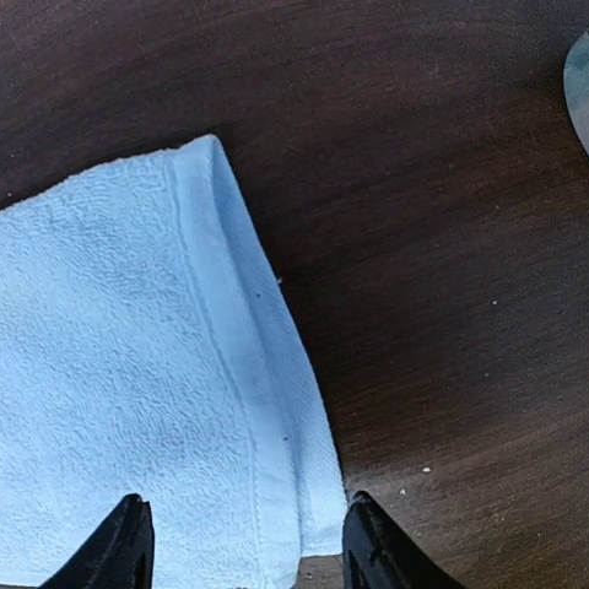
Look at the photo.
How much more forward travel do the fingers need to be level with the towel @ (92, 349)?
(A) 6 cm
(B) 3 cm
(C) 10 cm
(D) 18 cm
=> A
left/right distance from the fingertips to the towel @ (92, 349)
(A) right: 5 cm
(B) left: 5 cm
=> B
